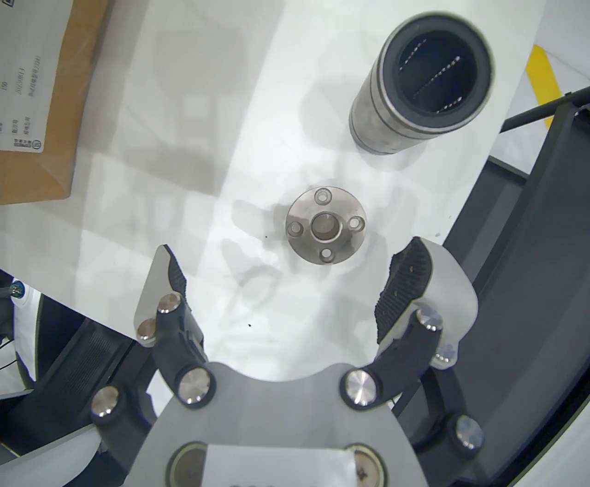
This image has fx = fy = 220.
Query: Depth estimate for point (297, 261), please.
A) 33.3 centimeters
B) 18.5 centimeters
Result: B)
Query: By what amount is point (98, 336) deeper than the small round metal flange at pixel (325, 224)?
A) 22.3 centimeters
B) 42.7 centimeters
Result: B)
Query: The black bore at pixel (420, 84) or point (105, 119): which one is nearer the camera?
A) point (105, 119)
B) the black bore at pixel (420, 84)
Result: B)
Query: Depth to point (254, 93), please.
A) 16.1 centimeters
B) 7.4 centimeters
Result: A)
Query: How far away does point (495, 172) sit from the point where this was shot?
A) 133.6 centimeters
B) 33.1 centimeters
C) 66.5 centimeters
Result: C)
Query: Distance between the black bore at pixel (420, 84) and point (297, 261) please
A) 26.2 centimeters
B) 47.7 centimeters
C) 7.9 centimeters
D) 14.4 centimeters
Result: D)
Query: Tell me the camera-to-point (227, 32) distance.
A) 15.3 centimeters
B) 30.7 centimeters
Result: A)
